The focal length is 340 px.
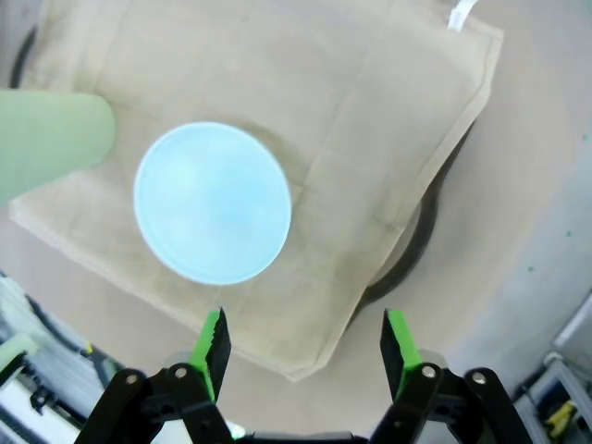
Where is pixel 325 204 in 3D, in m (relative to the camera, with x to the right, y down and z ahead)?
(0.019, -0.019, 0.257)

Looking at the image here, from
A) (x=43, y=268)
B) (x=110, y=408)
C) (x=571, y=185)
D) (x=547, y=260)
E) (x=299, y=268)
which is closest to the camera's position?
(x=110, y=408)

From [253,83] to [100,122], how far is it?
0.436 feet

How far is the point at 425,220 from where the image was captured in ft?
0.755

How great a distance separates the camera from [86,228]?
0.280 m

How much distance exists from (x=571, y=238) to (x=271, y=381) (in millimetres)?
1367

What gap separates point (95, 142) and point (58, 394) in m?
0.814

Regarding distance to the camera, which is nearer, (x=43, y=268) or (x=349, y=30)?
(x=349, y=30)

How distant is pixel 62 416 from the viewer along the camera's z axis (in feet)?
2.043

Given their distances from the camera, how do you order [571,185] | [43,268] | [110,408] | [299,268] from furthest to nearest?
[571,185], [43,268], [299,268], [110,408]

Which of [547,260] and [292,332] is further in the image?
[547,260]

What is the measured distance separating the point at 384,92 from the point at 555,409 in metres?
1.738

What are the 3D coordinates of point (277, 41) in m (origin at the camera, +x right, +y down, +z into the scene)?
(-0.016, -0.136, 0.217)

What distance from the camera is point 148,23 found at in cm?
21.9

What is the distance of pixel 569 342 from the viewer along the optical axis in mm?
1221

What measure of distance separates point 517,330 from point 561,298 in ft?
0.834

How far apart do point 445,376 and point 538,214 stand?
0.753 ft

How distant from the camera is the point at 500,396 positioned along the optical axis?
0.271ft

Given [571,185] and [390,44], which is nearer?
[390,44]

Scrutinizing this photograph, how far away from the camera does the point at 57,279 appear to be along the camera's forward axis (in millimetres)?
332

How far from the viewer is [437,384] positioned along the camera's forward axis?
0.298 feet

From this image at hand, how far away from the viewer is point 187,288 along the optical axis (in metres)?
0.287

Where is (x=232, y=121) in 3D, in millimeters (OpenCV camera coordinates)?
(-51, -82, 244)
